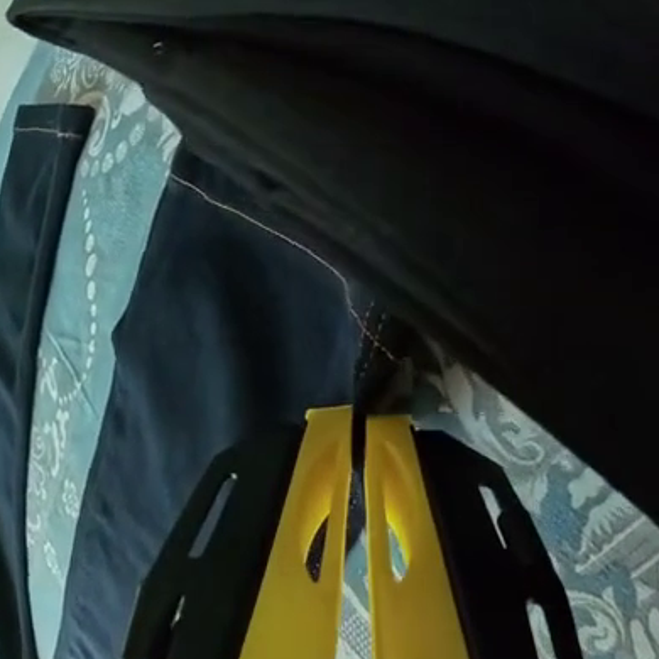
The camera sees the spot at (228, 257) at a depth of 27.8 cm.
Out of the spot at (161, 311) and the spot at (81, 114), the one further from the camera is the spot at (81, 114).
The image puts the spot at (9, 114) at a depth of 64.6 cm.
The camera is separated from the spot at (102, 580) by 37.4 cm.
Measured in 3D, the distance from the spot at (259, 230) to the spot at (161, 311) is 9.3 cm.
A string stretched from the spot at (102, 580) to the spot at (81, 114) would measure 45.4 cm.
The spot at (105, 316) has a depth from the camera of 38.5 cm.
